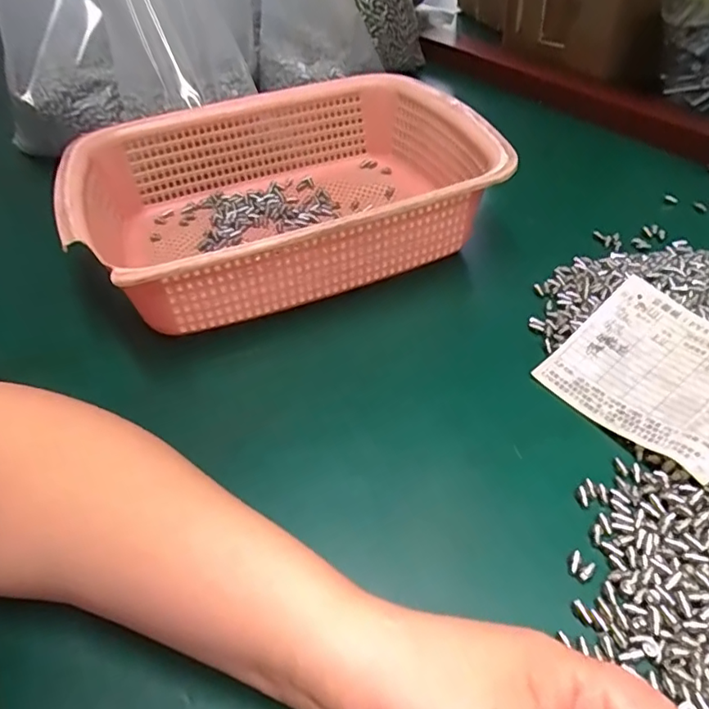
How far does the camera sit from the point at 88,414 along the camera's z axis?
268mm

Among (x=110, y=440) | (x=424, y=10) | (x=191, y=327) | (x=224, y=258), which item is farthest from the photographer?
(x=424, y=10)

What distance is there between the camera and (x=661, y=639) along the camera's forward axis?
8.97 inches

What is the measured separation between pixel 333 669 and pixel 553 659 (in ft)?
0.236

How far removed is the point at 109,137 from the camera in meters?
0.459

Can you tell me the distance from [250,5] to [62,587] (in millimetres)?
501

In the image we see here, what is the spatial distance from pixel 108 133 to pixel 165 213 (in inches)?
2.96

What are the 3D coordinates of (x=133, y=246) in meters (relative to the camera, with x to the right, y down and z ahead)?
(-0.182, -0.089, 0.467)

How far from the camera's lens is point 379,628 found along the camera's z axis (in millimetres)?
187

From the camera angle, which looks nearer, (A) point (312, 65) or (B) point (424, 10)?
(A) point (312, 65)

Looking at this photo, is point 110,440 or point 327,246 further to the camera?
point 327,246

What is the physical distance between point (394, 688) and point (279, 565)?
59 mm

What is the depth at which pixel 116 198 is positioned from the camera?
0.476m

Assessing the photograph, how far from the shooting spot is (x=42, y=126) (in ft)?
2.057

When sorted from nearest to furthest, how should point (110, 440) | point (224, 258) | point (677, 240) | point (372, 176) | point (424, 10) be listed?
point (110, 440) → point (224, 258) → point (677, 240) → point (372, 176) → point (424, 10)

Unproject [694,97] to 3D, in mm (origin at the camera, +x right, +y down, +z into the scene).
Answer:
(329, -249, 547)

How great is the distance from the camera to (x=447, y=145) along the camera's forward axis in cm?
43.7

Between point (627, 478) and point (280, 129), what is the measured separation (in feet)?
1.264

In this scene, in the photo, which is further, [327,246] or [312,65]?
[312,65]

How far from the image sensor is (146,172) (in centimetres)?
48.5

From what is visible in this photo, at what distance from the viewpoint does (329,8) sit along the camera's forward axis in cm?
51.2

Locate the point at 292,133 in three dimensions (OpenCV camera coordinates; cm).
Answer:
(-5.4, -19.3, 49.5)

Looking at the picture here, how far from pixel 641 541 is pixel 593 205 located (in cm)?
44.9
